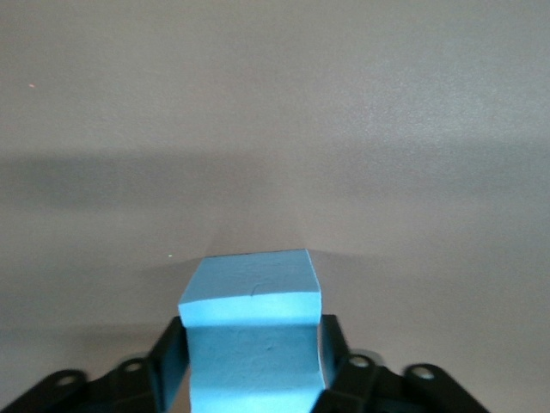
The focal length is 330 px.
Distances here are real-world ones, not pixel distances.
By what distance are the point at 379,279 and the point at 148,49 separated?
18.0 centimetres

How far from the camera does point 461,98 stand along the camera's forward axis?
0.587 ft

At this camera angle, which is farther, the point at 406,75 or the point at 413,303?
the point at 413,303

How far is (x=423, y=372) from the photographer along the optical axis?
4.06 inches

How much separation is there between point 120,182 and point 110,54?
0.067 metres

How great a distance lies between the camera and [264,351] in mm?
142

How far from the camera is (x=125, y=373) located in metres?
0.108

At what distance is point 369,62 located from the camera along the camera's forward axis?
175mm

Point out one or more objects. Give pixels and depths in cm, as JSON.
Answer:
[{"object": "light blue block", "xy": [251, 344], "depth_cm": 14.2}]

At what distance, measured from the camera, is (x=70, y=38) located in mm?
170

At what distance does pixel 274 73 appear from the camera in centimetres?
17.5

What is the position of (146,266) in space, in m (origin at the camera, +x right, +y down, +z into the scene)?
(-0.076, 0.034, 0.193)

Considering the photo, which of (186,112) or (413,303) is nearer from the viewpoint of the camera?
(186,112)

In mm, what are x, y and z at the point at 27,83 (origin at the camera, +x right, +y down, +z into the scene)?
(-132, -66, 174)

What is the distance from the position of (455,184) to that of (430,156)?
0.022 metres

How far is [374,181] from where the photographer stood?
0.186 m

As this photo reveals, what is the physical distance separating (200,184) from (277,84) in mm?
68
